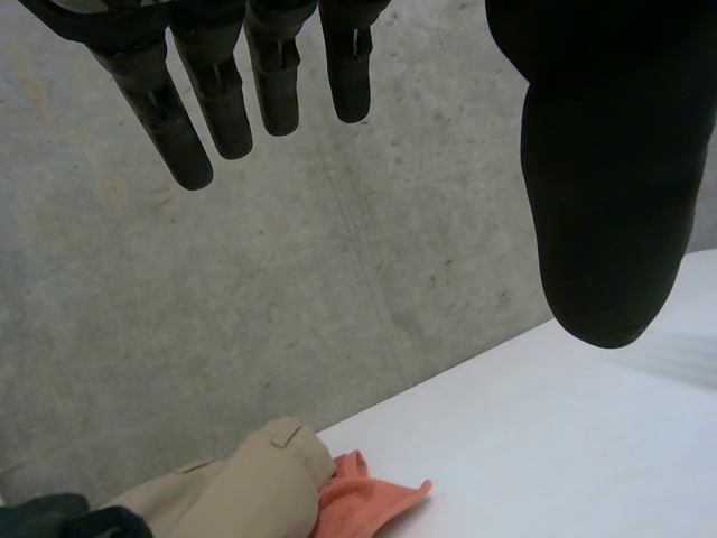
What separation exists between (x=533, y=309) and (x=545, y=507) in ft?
1.530

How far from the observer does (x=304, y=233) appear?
0.672 m

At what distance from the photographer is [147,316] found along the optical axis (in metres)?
0.615

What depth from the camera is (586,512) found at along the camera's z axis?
34.0 centimetres

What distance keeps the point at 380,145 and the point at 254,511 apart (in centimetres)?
54.0

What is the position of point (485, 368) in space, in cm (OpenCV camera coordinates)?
(19.7, 14.9, 68.6)

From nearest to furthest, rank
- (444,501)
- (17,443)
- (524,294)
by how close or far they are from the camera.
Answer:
(444,501) → (17,443) → (524,294)

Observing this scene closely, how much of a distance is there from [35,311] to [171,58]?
39.2 cm

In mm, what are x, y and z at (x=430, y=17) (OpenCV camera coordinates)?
(118, -423, 722)

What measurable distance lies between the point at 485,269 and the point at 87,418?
0.643 m

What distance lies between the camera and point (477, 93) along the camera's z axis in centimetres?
74.7

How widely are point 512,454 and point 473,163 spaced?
48.1 centimetres

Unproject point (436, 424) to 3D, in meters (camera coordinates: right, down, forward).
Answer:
(0.099, 0.194, 0.563)

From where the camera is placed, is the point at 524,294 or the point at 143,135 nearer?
the point at 143,135

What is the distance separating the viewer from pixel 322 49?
2.213 ft

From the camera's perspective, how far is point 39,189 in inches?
22.75

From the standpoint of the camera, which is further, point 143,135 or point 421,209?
point 421,209

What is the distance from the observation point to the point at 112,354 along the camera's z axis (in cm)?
60.3

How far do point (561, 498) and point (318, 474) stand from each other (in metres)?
0.232

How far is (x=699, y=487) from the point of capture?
0.328 metres

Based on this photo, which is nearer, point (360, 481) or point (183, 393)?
point (360, 481)

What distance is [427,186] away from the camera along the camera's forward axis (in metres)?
0.725

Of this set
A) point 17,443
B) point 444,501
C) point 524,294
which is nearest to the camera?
point 444,501
